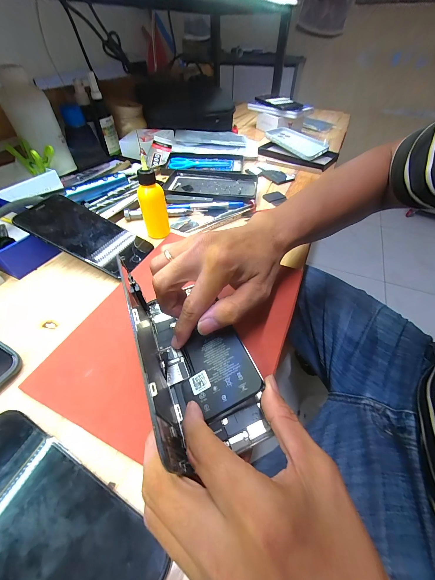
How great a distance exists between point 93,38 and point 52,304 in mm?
617

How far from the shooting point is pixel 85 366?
21.2 centimetres

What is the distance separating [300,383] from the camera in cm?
80.5

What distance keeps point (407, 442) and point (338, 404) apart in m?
0.095

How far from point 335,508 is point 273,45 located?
1.890 metres

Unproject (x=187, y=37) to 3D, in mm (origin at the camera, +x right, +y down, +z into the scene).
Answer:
(-145, -1242, 1158)

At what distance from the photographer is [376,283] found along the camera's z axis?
1282 mm

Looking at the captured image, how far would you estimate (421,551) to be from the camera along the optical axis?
10.05 inches

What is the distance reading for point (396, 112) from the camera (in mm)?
1316

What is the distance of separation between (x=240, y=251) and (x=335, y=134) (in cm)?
73.9

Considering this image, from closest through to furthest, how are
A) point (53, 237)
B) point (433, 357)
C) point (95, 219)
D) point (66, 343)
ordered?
1. point (66, 343)
2. point (53, 237)
3. point (95, 219)
4. point (433, 357)

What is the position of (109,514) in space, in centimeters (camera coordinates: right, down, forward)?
(-6.6, 13.7, 14.3)

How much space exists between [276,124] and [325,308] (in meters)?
0.529

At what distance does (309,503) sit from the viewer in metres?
0.114

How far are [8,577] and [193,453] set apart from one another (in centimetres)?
11.9

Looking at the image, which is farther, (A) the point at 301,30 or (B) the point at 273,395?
(A) the point at 301,30

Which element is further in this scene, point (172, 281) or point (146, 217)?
point (146, 217)

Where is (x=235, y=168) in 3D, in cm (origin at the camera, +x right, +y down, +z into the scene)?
(4.2, -28.5, 55.2)

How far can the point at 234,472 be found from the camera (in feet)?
0.374

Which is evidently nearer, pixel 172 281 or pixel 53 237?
pixel 172 281

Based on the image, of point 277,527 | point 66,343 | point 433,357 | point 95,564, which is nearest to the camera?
point 277,527

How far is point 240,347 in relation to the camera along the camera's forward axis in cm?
20.3

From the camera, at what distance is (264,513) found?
9.7 cm
